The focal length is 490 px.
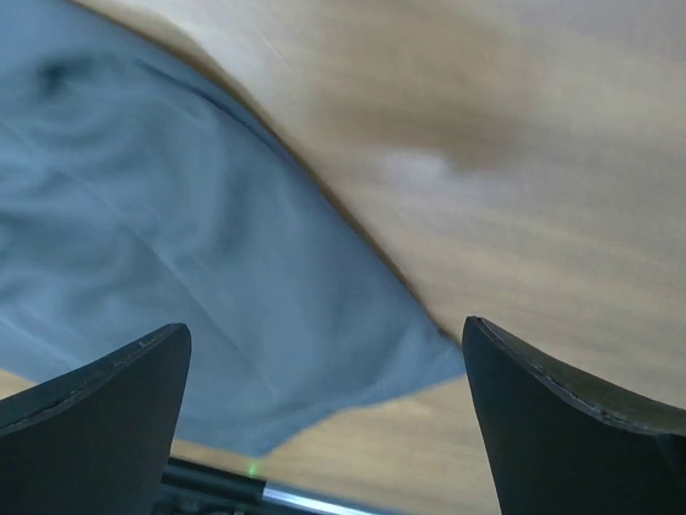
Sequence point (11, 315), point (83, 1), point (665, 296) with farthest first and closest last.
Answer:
point (11, 315)
point (665, 296)
point (83, 1)

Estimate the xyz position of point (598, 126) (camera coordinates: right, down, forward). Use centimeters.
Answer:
(9.0, -4.6, 17.1)

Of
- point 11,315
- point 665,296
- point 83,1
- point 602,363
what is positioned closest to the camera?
point 83,1

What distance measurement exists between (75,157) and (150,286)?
0.07 m

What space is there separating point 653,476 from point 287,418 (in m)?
0.26

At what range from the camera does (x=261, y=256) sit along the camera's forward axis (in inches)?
8.82

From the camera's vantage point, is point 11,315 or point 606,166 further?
point 11,315

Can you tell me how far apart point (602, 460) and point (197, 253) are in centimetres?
19.2

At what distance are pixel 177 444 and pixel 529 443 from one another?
30.6 cm

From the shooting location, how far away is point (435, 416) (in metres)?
0.28

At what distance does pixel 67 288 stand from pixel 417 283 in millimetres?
180

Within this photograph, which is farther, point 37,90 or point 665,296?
point 665,296

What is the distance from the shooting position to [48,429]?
0.08 m

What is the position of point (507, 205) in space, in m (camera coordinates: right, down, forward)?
(0.066, -0.021, 0.194)

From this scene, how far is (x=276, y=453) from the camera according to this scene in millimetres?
324

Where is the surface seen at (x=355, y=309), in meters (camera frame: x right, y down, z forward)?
(0.006, 0.025, 0.232)

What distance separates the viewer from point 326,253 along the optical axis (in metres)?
0.22

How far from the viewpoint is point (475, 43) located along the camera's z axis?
0.528 ft

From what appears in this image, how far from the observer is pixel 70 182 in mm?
212

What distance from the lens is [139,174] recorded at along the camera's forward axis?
203 millimetres

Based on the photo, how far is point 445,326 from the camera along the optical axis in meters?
0.24

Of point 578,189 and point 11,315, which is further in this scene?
point 11,315

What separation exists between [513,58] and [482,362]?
0.10 metres
